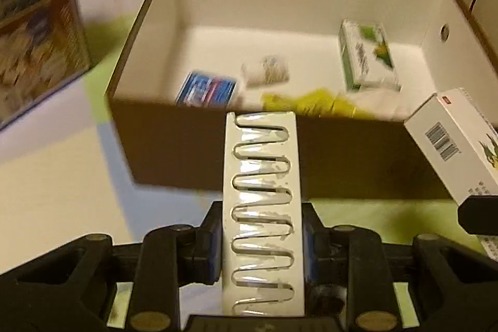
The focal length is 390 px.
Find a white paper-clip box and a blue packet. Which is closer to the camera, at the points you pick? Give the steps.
White paper-clip box: at (262, 203), depth ≈ 13.2 cm
Blue packet: at (207, 89), depth ≈ 38.3 cm
Depths: 13.2 < 38.3
Closer to the camera: white paper-clip box
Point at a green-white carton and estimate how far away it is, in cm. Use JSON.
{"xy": [365, 55], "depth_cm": 44.3}
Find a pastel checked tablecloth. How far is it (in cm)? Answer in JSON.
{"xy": [41, 162], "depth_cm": 34.5}
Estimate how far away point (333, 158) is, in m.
0.30
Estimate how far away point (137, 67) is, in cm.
32.7
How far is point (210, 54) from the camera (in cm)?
47.0
